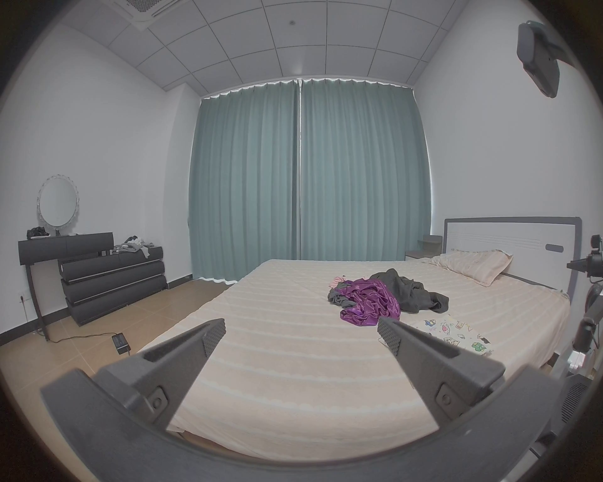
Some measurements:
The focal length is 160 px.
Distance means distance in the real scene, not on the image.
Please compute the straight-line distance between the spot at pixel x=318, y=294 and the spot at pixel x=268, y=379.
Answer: 52.5 centimeters
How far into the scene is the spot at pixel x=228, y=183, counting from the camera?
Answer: 194.1 centimeters
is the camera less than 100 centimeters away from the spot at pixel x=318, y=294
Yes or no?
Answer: Yes
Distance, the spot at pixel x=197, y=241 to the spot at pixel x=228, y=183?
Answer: 90.0 centimeters
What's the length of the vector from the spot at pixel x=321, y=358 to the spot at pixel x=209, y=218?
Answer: 216.0 centimeters
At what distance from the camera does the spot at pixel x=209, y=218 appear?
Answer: 200.0 centimeters
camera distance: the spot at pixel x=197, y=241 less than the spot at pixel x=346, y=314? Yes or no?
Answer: No
